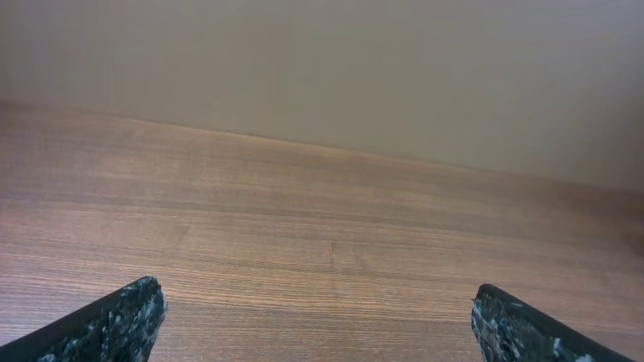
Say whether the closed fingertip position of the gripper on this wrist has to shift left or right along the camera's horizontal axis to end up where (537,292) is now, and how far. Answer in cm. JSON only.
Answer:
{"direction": "right", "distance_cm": 25.8}

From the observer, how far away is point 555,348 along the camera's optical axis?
0.209 ft

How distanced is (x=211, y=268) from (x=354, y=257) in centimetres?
15.6

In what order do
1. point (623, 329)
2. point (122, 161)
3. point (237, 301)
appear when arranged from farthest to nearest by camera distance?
point (122, 161) > point (623, 329) > point (237, 301)

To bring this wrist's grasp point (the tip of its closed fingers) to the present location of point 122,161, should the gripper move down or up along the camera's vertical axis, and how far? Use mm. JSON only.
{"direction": "up", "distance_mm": 62}

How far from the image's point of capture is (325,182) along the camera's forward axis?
0.513 m

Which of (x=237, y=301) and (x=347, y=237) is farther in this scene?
(x=347, y=237)

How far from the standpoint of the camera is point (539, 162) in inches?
27.36

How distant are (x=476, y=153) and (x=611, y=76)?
0.895 feet

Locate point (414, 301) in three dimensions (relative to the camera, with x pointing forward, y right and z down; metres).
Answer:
(0.336, 0.094, 0.123)

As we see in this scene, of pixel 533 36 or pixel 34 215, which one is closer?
pixel 34 215

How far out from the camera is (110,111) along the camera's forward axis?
0.571 meters

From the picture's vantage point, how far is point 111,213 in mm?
359

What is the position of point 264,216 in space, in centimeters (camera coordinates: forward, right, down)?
(40.9, -7.3, 4.3)

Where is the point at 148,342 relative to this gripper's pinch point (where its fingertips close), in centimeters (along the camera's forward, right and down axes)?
(-0.8, -4.6, 1.0)

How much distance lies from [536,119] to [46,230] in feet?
2.588

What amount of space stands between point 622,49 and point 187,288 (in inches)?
31.43

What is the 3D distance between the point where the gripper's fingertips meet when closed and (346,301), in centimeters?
24.0

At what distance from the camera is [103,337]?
0.230 ft

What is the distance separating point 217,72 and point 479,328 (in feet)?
1.833

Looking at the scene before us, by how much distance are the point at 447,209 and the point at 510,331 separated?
1.522 ft

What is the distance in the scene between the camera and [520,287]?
0.387 m

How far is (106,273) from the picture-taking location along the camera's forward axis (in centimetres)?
29.2

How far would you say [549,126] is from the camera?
2.141 ft

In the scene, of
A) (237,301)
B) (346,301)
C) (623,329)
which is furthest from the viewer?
(623,329)

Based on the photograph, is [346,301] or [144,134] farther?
[144,134]

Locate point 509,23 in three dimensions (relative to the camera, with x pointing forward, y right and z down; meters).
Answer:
(0.547, 0.316, -0.268)
